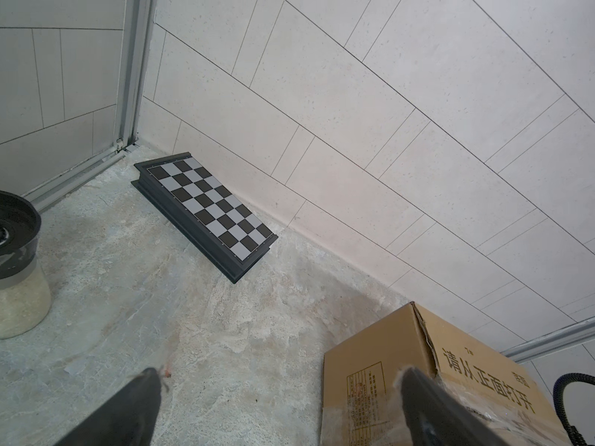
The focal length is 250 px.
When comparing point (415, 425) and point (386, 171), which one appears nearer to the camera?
point (415, 425)

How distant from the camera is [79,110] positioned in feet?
1.30

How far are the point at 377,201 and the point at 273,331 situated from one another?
1.159 ft

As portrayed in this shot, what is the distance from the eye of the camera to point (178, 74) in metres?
0.47

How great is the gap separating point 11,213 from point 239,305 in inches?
10.92

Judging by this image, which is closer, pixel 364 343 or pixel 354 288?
pixel 364 343

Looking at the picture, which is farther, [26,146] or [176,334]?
[26,146]

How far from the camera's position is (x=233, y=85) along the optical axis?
473 millimetres

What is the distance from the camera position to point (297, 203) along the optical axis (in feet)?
1.97

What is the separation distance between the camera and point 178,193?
0.42 m

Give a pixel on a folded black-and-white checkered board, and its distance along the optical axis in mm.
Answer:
[205,204], 437 mm

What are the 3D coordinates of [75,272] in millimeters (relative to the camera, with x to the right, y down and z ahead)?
(-277, 58, 288)

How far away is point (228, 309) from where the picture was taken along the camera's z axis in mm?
372

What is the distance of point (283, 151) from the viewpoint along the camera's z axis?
53.4 cm

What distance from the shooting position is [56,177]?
1.317ft

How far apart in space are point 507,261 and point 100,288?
32.33 inches

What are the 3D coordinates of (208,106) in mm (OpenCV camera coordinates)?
(-180, -215, 497)

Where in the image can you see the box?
[437, 378]

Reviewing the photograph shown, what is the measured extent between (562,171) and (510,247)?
0.17m
